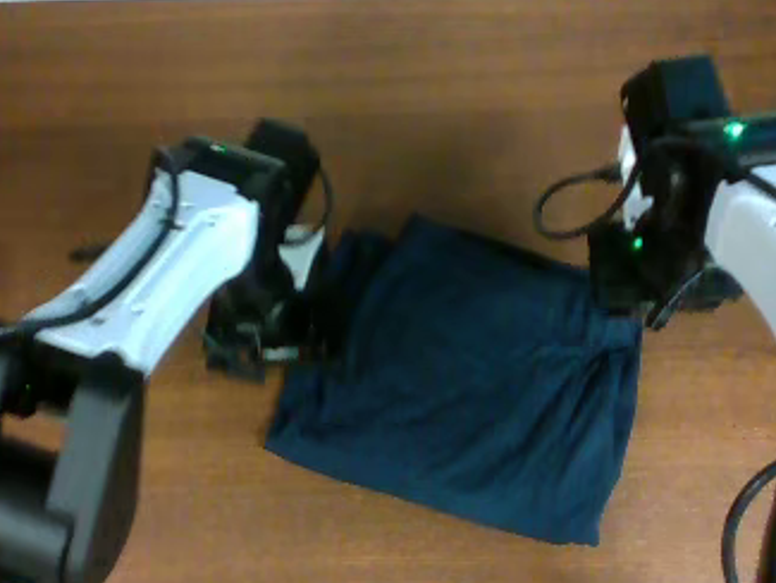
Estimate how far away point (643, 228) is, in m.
0.735
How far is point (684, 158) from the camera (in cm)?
61.6
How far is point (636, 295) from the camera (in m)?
0.775
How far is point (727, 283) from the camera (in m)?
0.776
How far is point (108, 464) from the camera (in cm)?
50.6
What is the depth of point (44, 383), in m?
0.543
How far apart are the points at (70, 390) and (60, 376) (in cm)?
0.9
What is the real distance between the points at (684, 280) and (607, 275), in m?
0.058
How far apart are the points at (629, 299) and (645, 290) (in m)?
0.014
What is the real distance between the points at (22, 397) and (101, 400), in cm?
7.5
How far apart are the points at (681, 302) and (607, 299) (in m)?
0.053
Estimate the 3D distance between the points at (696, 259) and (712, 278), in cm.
8.9
